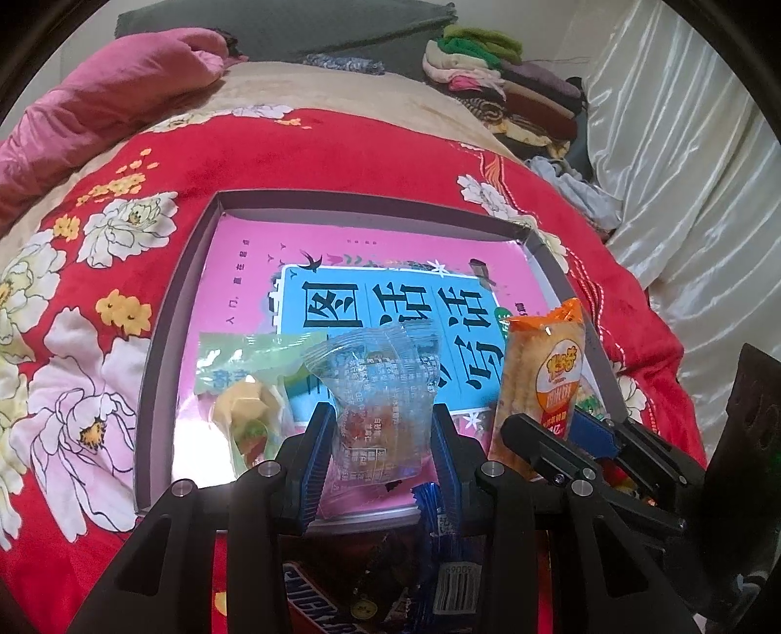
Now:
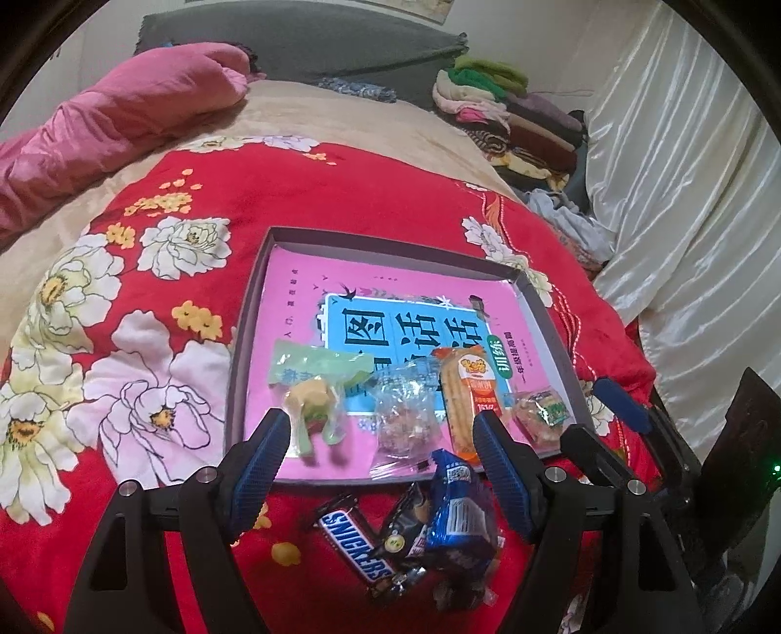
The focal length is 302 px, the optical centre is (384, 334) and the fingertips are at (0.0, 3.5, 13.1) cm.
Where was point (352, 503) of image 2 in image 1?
[304, 554]
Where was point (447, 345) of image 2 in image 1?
[442, 322]
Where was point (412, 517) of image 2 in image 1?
[389, 578]
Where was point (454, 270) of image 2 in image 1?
[449, 229]
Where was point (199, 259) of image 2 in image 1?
[137, 240]
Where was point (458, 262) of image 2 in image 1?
[454, 220]
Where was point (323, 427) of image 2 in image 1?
[264, 446]
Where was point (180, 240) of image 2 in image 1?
[121, 222]
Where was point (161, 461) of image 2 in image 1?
[84, 489]
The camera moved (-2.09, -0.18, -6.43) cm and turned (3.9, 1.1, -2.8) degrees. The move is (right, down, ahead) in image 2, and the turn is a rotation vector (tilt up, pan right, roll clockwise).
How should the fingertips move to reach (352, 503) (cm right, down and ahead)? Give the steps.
Same point in image 1: (304, 554)
Lens distortion: too large to triangulate
Depth ~ 15.5 cm
Right of the camera ~ -1.9 cm
Down from the camera ~ 9.9 cm
Offset = (right, down, depth) - fingertips = (-1.9, 9.9, 15.5) - (0.0, 3.5, 13.1) = (-1.9, 6.4, 2.4) cm
Between the fingers? no
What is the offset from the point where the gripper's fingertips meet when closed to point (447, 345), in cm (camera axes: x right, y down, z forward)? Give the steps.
Same point in image 1: (442, 322)
Lens distortion: small
With the camera's turn undone = (442, 322) rotated by (-3.9, -1.1, 2.8) degrees = (436, 345)
Parallax in x = 436 - 447 = -11 px
Pixels from centre = 436 - 384 = 52 px
Depth = (focal length * move right - pixels from centre * move ahead) / parallax = (302 * (-2.09) - 52 * (-6.43)) / (-11) = (-631.18 - (-334.36)) / (-11) = -296.82 / (-11) = 27.0 cm
Right of the camera = (x - centre x) * depth / focal length = (447 - 384) * 27.0 / 302 = 5.6 cm
Down from the camera = (y - centre y) * depth / focal length = (345 - 334) * 27.0 / 302 = 1.0 cm
Offset = (right, down, depth) - fingertips = (5.6, 1.0, 27.0) - (0.0, 3.5, 13.1) = (5.6, -2.5, 13.9) cm
Between the fingers? no
